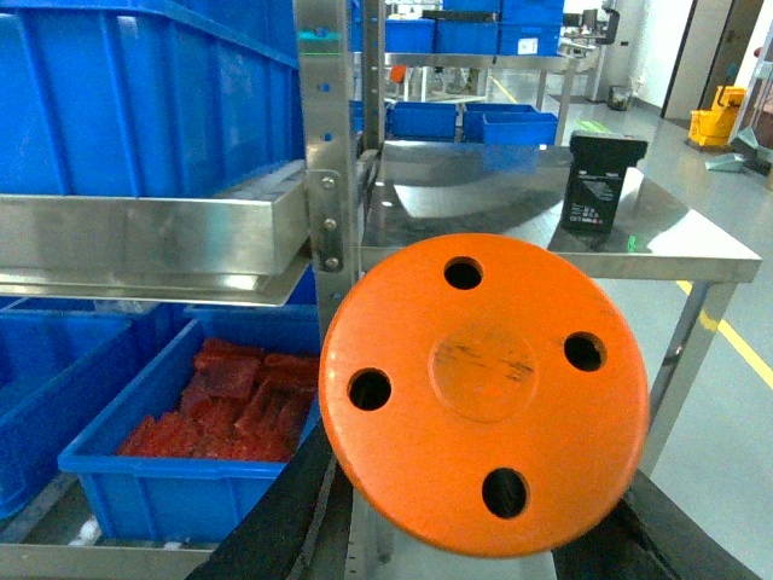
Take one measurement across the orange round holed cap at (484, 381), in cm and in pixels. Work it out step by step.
Actual span ~ 4.4 cm
Edges: (484, 235), (484, 556)
Apparent span = 556 - 235 = 321 px
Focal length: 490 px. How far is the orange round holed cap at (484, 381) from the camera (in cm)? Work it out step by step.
Depth = focal length * actual span / apparent span = 490 * 4.4 / 321 = 6.7 cm
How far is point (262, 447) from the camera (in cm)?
83.9
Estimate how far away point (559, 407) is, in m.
0.065
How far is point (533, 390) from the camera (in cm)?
6.5
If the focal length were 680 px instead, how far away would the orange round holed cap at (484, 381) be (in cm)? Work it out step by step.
Depth = focal length * actual span / apparent span = 680 * 4.4 / 321 = 9.3 cm
